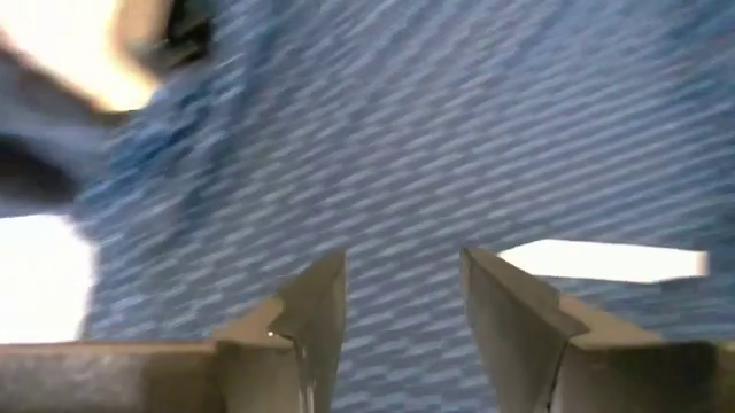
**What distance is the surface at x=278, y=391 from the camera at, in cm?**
around 5 centimeters

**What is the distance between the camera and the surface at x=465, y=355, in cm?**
around 19 centimeters

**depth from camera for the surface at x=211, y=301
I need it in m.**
around 0.21 meters

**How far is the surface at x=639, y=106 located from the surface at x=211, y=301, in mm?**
around 268 millimeters

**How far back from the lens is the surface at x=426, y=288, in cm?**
around 20 centimeters

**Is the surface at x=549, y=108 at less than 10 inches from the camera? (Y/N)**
Y

